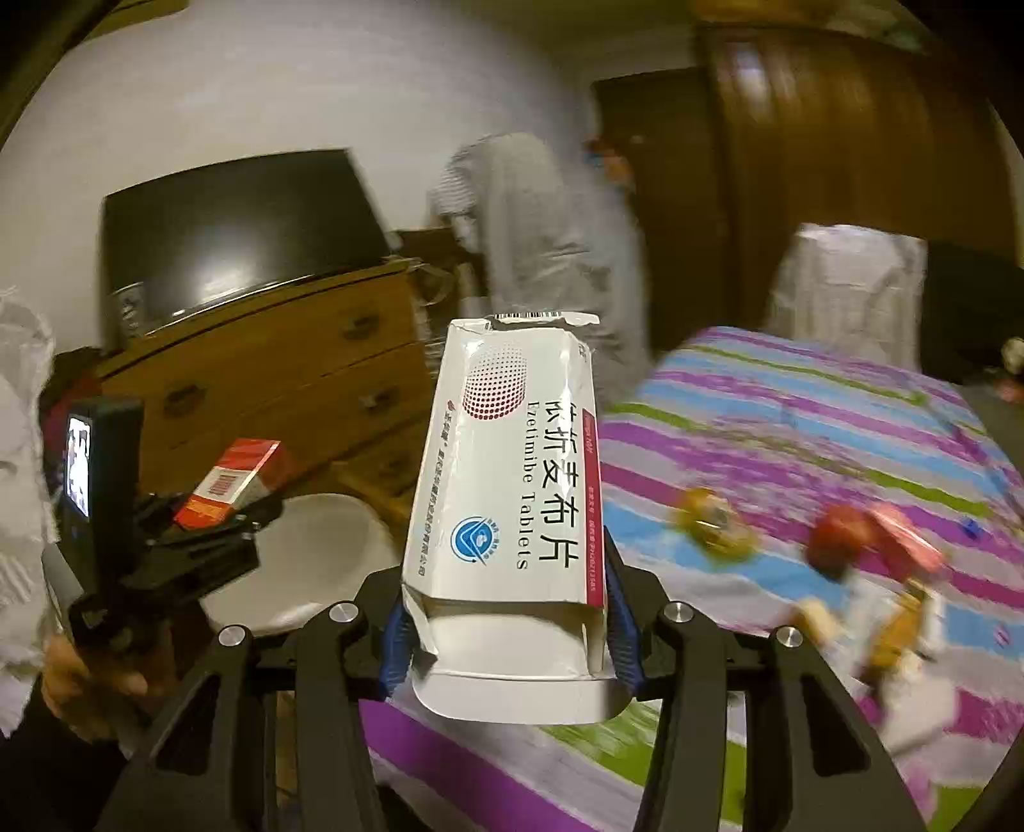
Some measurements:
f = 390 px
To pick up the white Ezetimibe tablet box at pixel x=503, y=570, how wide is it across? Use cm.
5.1cm
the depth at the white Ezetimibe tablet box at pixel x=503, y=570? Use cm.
9.2cm
